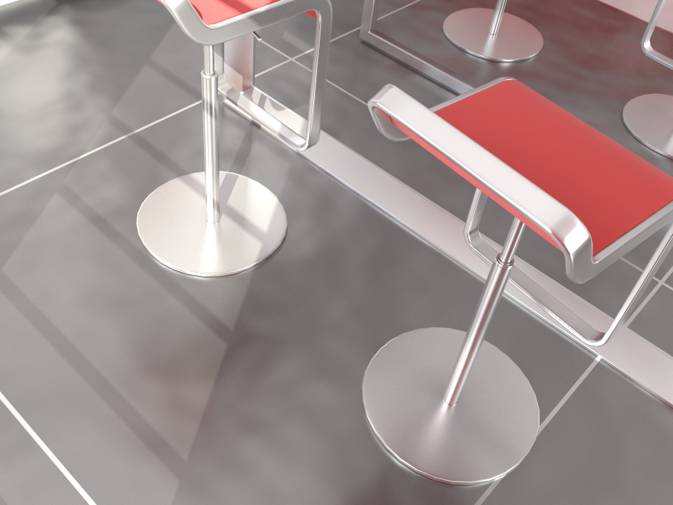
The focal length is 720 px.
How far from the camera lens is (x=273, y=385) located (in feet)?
5.53

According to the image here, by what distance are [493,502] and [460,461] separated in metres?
0.11

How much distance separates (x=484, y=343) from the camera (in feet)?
5.98

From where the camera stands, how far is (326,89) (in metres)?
2.56

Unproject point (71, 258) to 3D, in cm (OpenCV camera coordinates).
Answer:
(-70, 2, 189)

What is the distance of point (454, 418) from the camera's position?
1660 millimetres

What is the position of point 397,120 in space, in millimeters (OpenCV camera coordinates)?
(89, -193, 1042)

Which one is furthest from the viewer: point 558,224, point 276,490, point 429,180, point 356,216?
point 429,180

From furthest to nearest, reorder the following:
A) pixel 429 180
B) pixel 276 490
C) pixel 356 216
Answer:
pixel 429 180 → pixel 356 216 → pixel 276 490

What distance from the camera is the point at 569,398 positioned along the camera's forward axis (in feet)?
5.73

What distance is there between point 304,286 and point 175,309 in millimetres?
339

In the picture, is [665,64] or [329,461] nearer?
[329,461]

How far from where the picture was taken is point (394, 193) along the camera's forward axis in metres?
2.15

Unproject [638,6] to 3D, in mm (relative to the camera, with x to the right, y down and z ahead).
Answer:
(1397, -1139, 3304)

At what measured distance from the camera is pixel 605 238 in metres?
1.05

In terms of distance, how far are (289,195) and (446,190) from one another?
0.49m

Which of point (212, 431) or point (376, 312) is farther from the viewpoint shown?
point (376, 312)

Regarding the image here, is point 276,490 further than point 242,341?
No

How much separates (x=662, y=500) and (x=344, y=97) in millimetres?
1608

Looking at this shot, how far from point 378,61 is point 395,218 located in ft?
2.89

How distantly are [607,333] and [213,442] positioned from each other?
856 mm

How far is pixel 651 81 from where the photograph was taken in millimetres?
2840

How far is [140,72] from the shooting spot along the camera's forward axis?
2.52 meters
